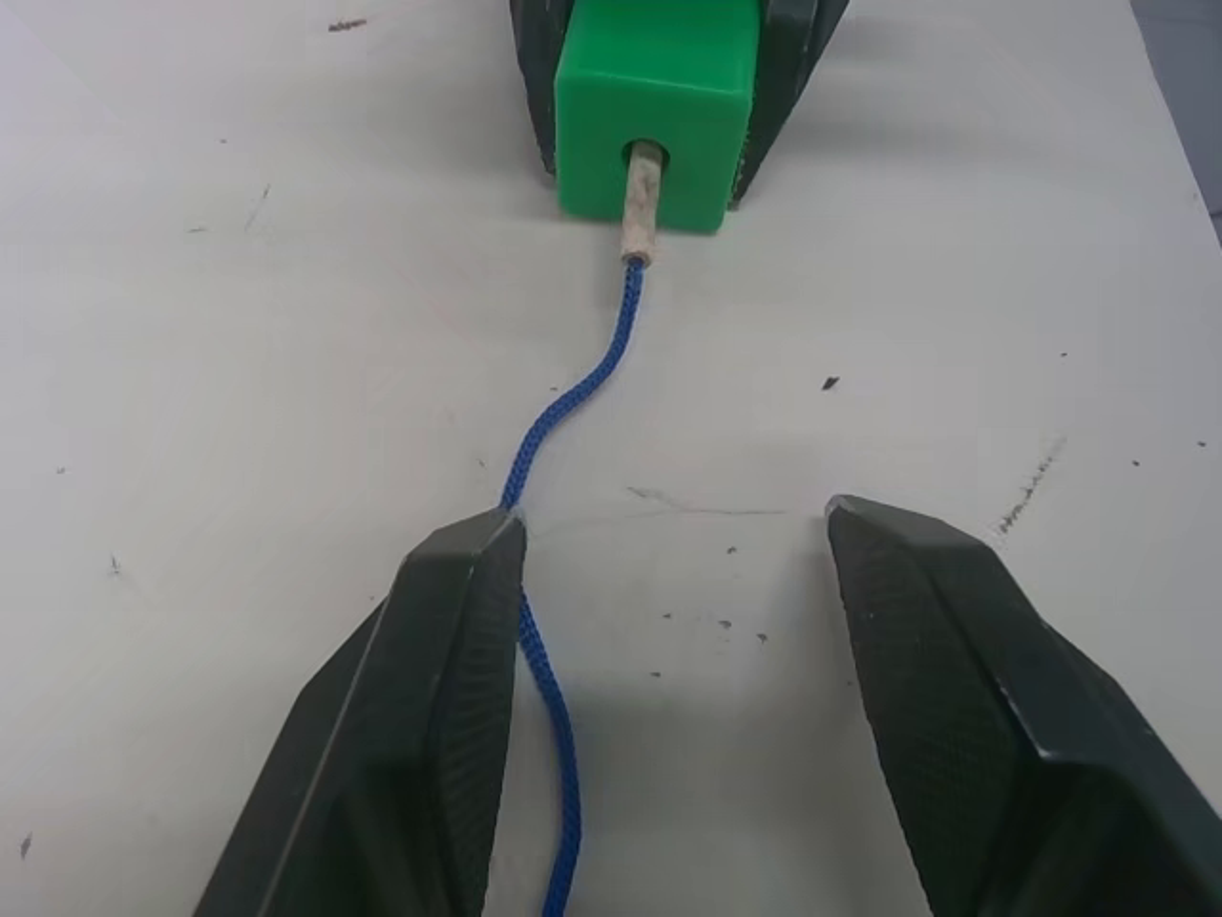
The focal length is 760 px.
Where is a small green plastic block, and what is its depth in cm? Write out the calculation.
Position in the image: (659, 71)
Endpoints: (556, 100), (748, 118)
Size in pixels = √((748 - 556)² + (118 - 100)²) = 193 px
True size ≈ 2.7 cm
Distance = focal length · true size / size in pixels = 760 · 2.7 / 193 = 10.6 cm
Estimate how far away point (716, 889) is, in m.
0.084
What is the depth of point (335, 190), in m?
0.128
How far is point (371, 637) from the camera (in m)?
0.069
